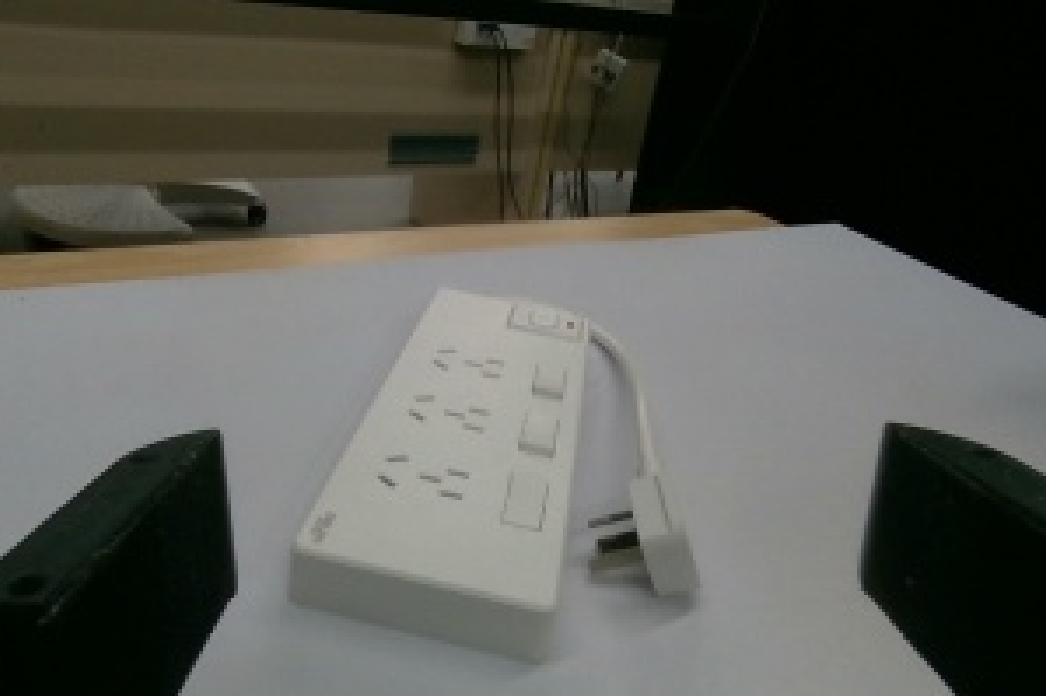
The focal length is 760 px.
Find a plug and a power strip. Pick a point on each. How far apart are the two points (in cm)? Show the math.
Plug: pixel (652, 547), depth ≈ 25.9 cm
Power strip: pixel (432, 536), depth ≈ 25.3 cm
Difference across the image ≈ 7.5 cm
Depth difference = 25.9 - 25.3 = 0.6 cm
Distance = √(difference across the image² + depth difference²) = √(7.5² + 0.6²) = 7.5 cm
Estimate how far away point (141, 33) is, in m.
1.242
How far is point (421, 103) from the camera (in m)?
1.514
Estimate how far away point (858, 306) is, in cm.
54.8
